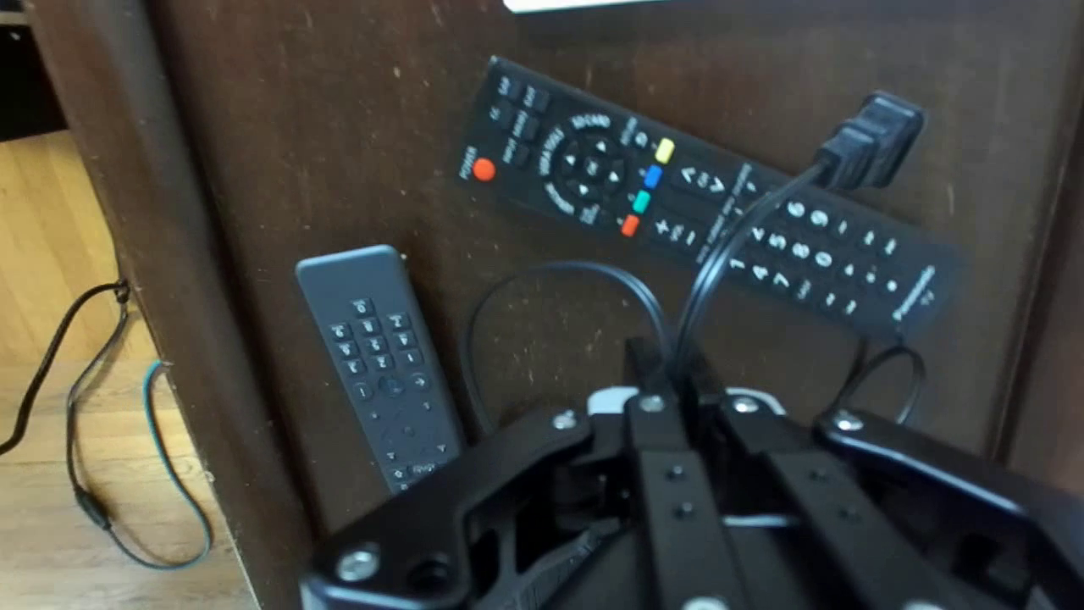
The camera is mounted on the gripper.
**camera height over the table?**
The camera is at 27.0 centimetres.

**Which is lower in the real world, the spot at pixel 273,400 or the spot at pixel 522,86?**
The spot at pixel 273,400 is lower.

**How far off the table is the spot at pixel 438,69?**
It's 0.0 centimetres up.

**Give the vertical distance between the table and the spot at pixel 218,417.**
It's 2.3 centimetres up.

